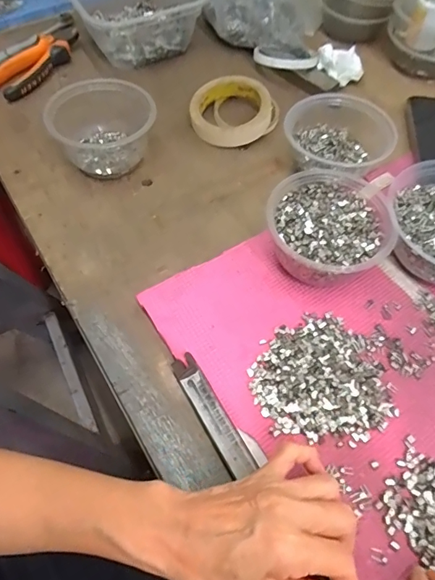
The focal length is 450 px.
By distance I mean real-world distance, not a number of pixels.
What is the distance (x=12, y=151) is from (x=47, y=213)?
0.349ft

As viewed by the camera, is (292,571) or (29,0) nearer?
(292,571)

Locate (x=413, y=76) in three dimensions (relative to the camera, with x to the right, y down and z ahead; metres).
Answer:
(0.271, -0.294, 0.624)

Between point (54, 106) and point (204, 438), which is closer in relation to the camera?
point (204, 438)

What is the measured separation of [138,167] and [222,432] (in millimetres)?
314

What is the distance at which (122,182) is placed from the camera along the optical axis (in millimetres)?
514

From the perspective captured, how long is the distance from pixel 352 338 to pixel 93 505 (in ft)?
0.82

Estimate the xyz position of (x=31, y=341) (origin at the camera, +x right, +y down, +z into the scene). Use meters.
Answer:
(-0.468, 0.129, 1.141)

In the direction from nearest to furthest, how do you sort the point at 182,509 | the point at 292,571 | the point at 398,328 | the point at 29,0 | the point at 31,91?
1. the point at 292,571
2. the point at 182,509
3. the point at 398,328
4. the point at 31,91
5. the point at 29,0

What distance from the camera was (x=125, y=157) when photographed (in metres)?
0.52

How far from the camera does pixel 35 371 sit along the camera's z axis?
104.6 cm

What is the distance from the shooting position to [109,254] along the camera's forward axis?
0.47 m

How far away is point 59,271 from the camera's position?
17.82 inches

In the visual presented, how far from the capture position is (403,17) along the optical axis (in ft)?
1.94

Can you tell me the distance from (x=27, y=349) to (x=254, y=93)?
865 mm

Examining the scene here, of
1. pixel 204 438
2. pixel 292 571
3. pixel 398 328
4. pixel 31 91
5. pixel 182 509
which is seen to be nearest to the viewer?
pixel 292 571

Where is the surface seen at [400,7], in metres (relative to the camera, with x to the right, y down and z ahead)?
(0.238, -0.368, 0.589)

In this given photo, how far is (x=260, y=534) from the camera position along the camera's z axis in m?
0.27

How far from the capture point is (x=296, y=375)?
1.259 ft

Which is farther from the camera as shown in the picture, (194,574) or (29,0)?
(29,0)

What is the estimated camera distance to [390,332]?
41.3cm

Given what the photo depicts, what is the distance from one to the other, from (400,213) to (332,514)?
0.889 feet

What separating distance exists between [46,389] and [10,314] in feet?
0.65
